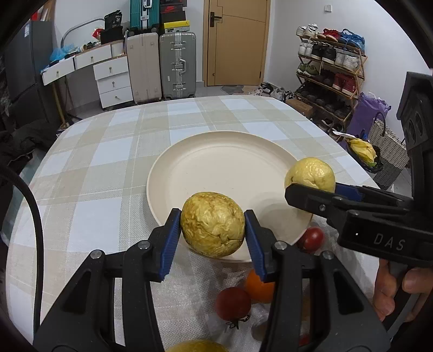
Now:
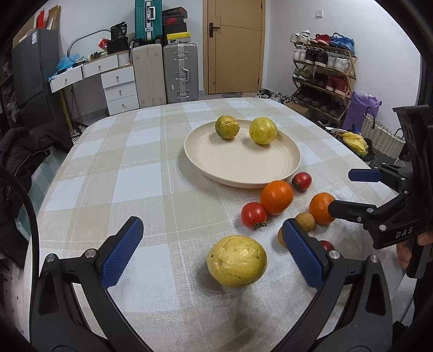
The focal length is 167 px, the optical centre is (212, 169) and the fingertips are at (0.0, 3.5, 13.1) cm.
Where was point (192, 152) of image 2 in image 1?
[158, 185]
